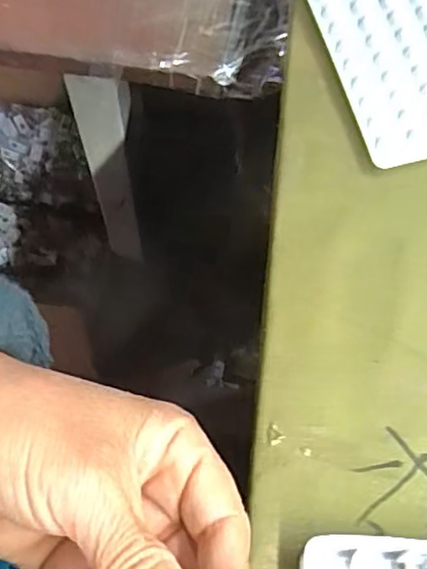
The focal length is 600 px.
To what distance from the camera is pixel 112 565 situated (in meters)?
0.171

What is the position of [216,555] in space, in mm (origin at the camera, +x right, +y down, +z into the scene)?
(1, 87, 190)

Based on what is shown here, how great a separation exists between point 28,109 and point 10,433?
810mm

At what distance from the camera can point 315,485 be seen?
0.747ft

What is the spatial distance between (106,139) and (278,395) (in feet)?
1.175

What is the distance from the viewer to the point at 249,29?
1.183ft

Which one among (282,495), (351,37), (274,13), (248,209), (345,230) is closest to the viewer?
(282,495)

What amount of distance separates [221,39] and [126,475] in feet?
0.888

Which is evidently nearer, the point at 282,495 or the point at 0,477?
the point at 0,477

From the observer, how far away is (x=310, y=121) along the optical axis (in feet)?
0.922

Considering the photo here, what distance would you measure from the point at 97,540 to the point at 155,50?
27.7 cm

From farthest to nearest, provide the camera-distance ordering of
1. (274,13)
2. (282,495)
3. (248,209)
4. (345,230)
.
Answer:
1. (248,209)
2. (274,13)
3. (345,230)
4. (282,495)

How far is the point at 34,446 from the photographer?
180 mm

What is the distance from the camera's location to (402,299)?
25.4 cm

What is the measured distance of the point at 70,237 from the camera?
36.40 inches

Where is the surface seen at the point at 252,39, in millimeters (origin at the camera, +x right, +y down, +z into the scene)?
(24, -143, 357)

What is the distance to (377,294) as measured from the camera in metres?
0.256

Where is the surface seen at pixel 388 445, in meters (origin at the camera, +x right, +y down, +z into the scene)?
(0.069, 0.064, 0.234)

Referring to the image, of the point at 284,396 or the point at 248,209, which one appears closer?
the point at 284,396

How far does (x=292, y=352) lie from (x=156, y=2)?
246 millimetres

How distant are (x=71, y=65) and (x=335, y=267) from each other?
0.677 ft

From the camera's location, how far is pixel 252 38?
1.172 ft

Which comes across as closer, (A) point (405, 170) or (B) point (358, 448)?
(B) point (358, 448)
